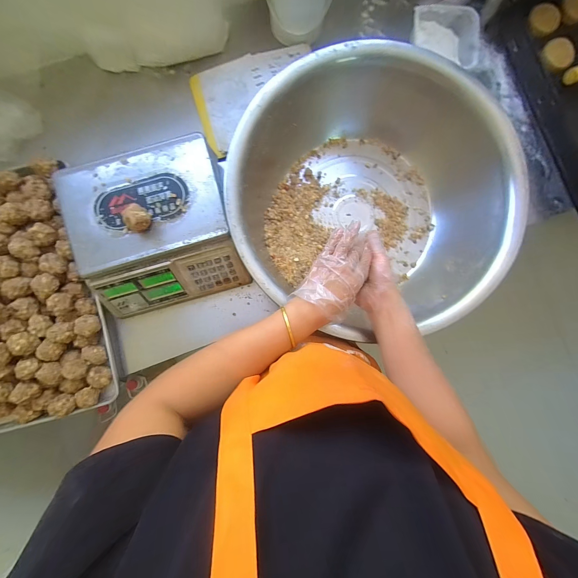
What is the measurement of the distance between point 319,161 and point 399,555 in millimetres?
699

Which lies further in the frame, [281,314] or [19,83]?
[19,83]

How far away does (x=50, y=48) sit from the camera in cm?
59.0

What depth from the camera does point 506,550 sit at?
0.167 m

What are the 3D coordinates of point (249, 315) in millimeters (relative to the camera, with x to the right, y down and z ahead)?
(-98, 66, 638)

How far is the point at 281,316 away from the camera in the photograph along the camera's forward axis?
1.204 feet

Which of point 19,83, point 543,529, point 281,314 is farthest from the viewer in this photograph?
point 19,83

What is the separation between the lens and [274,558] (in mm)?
149

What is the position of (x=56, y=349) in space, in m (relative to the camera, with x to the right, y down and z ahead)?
(-0.512, 0.133, 0.567)

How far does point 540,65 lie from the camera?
611mm

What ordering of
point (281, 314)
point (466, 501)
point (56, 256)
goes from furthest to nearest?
point (56, 256) > point (281, 314) > point (466, 501)

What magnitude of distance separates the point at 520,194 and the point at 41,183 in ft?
3.326

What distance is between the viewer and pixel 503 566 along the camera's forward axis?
161 mm

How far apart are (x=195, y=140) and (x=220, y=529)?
601 millimetres

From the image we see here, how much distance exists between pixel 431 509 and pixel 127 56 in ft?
3.224

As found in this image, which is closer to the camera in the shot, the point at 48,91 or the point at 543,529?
the point at 543,529

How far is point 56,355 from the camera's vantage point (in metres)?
0.570

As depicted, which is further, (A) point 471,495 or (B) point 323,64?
(B) point 323,64

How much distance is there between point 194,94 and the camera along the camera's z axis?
649 millimetres

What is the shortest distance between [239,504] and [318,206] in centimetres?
60.6

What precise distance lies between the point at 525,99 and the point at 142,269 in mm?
1016

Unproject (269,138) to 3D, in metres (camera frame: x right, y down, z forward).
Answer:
(-0.041, -0.316, 0.540)

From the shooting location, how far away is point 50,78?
2.138 ft
